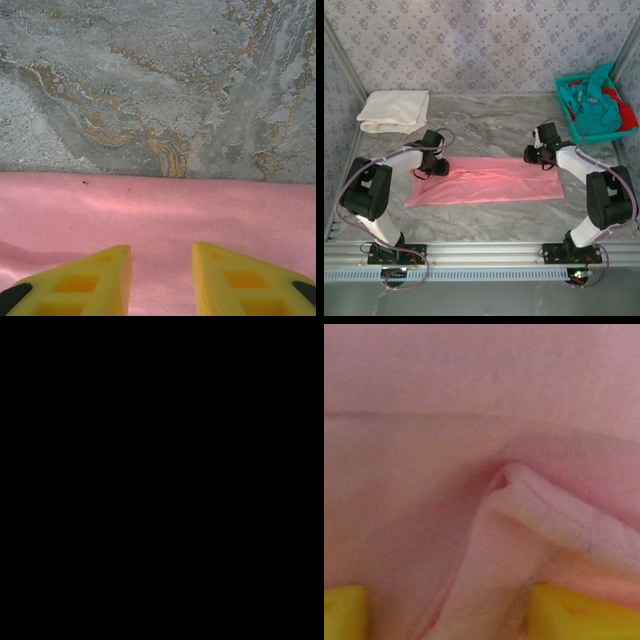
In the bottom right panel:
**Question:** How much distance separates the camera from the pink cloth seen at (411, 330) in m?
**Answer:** 0.07 meters

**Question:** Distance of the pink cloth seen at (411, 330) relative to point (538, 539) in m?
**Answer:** 0.04 meters

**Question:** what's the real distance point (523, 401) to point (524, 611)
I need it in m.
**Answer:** 0.04 meters

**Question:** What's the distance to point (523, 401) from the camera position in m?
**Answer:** 0.08 meters

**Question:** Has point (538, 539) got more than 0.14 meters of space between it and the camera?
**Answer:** No

